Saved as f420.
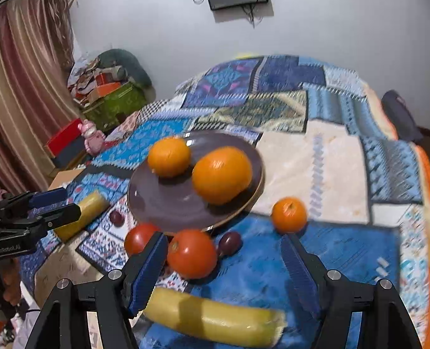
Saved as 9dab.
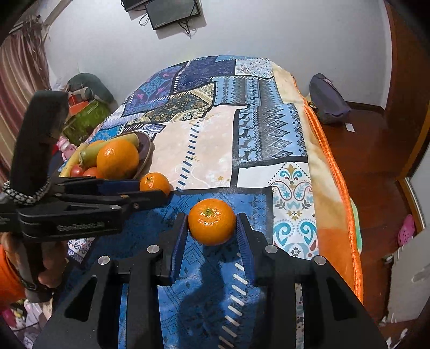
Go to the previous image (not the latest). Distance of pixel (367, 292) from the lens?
5.2 cm.
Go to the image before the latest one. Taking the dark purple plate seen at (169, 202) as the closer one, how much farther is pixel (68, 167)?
63.1 cm.
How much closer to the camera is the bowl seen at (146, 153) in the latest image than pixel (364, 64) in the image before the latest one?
66.2 cm.
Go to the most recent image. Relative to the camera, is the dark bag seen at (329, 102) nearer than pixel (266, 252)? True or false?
False.
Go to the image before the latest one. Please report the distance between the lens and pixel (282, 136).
29.8 cm.
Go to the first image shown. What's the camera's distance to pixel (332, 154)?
22.3 cm.
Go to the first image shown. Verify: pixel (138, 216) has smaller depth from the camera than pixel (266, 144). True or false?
True.
